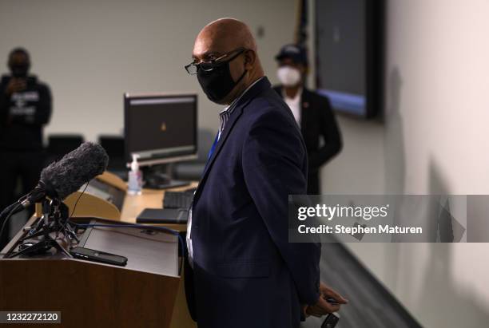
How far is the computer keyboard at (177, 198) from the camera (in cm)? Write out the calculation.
Edges: (162, 199), (192, 199)
Physical span across the line of sight ≈ 13.8 cm
Apparent span = 192 - 162 = 30 px
Focal length ≈ 680 px
Distance from the camera = focal length * physical span / apparent span = 680 * 13.8 / 30 = 312.8 cm
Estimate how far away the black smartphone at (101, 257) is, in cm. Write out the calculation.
Edges: (69, 251), (127, 261)
Physical span across the line of sight ≈ 14.3 cm
Apparent span = sqrt((127 - 69)^2 + (261 - 251)^2) = 59 px
Distance from the camera = focal length * physical span / apparent span = 680 * 14.3 / 59 = 164.8 cm
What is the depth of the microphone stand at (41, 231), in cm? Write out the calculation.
Edges: (4, 255), (73, 255)
Physical span across the line of sight ≈ 17.8 cm
Apparent span = 73 - 4 = 69 px
Distance from the camera = focal length * physical span / apparent span = 680 * 17.8 / 69 = 175.4 cm
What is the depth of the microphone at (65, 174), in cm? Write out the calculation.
Edges: (31, 189), (100, 145)
Physical span across the line of sight ≈ 21.2 cm
Apparent span = sqrt((100 - 31)^2 + (189 - 145)^2) = 82 px
Distance from the camera = focal length * physical span / apparent span = 680 * 21.2 / 82 = 175.8 cm
